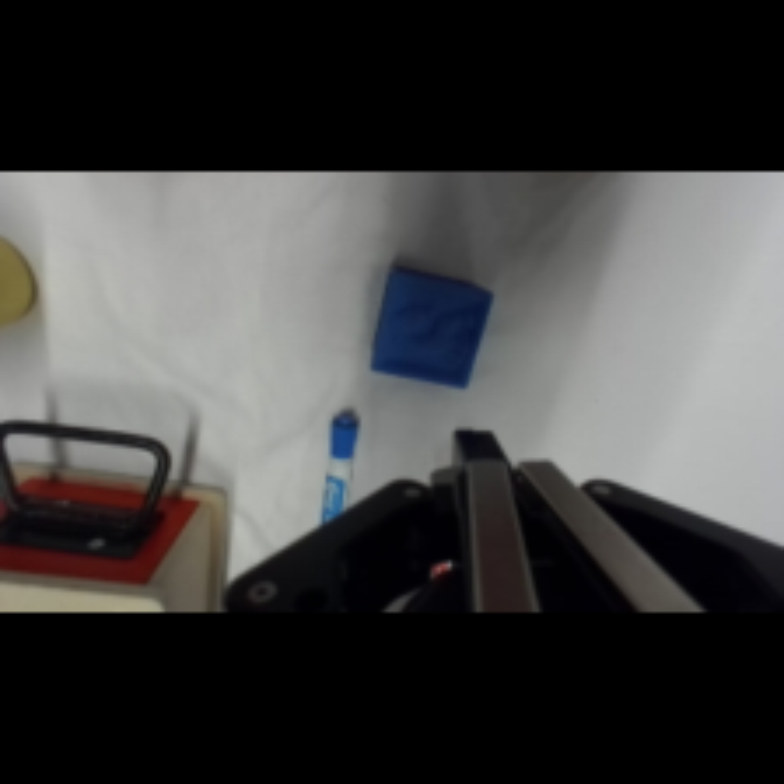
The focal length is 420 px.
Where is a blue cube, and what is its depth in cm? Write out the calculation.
Position in the image: (432, 327)
Opposite edges: (417, 381), (443, 279)
Size in pixels = √((443 − 417)² + (381 − 279)²) = 105 px
True size ≈ 5.4 cm
Depth = focal length × true size ÷ size in pixels = 420 × 5.4 ÷ 105 = 21.6 cm
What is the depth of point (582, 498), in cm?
9.8
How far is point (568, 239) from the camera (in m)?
0.26
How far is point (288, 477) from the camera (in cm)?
30.3
